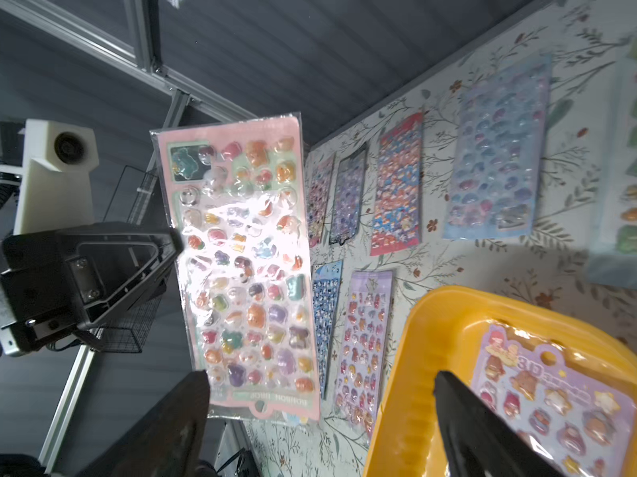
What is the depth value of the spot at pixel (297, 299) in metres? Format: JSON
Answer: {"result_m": 0.168}
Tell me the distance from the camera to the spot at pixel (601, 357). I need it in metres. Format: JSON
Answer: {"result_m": 0.175}
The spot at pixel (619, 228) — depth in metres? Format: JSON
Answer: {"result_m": 0.194}
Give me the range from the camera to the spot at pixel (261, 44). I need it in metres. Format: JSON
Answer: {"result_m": 0.517}
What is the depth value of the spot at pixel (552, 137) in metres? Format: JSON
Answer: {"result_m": 0.248}
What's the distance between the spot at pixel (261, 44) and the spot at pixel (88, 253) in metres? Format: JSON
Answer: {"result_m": 0.497}
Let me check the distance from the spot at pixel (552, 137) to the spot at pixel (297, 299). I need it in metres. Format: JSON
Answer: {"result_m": 0.277}
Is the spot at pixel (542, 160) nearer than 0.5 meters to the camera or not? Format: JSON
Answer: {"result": true}
